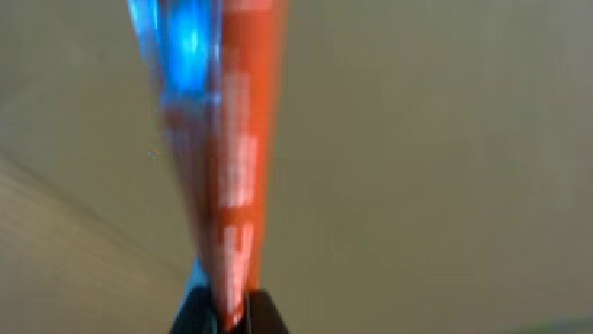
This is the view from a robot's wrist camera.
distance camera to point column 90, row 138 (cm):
33.9
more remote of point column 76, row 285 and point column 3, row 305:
point column 76, row 285
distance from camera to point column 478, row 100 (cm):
35.2
